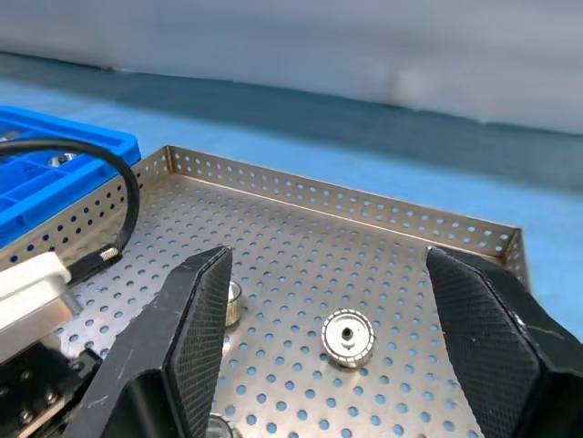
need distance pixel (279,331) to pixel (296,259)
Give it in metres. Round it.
0.08 m

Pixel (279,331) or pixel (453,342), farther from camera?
pixel (279,331)

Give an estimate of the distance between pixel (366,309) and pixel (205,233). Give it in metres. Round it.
0.18 m

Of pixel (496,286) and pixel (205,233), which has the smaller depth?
pixel (496,286)

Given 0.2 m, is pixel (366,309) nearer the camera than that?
no

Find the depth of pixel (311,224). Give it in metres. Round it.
0.38 m

